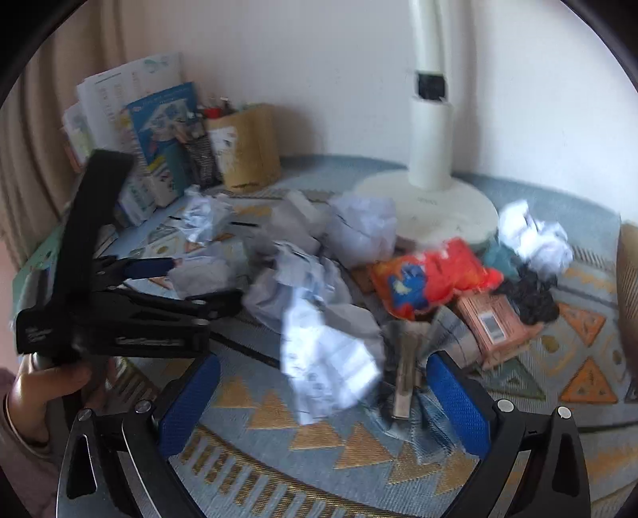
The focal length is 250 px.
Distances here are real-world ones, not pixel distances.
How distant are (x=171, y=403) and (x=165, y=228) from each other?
31.3 centimetres

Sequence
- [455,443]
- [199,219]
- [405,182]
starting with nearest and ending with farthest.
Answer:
[455,443] → [199,219] → [405,182]

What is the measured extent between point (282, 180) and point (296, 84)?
14.9 cm

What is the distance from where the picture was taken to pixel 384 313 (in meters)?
0.15

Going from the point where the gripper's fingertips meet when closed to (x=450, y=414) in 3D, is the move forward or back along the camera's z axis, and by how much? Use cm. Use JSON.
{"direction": "back", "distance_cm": 5.4}

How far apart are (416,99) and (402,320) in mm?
205

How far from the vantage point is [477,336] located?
0.385 ft

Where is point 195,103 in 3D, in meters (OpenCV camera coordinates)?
(-0.227, -0.310, 0.324)

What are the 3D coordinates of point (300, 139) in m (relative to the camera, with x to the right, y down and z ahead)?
(-0.032, -0.205, 0.333)

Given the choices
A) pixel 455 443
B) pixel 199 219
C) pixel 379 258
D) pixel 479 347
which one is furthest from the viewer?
pixel 199 219

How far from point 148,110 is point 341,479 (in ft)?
1.58

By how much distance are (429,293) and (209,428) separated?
6.18 inches

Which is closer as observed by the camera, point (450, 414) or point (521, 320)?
point (450, 414)

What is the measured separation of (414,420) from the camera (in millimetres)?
103

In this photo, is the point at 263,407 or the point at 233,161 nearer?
the point at 263,407

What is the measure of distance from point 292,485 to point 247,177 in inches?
13.11

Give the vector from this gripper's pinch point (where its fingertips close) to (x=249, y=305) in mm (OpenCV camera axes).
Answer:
(-45, -18, 16)

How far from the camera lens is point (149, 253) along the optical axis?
0.862 feet

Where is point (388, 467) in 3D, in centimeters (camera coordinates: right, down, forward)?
(3.4, 9.5, 9.1)

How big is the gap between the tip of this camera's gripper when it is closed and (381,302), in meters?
0.05

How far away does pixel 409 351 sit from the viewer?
4.88 inches

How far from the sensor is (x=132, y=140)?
249 mm

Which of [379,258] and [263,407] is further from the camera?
[379,258]

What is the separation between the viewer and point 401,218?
0.690ft

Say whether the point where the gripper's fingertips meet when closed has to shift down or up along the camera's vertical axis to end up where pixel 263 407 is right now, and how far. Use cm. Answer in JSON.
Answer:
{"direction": "down", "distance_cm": 4.0}

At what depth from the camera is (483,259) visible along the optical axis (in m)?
0.17

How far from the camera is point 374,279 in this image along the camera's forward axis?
0.16 meters
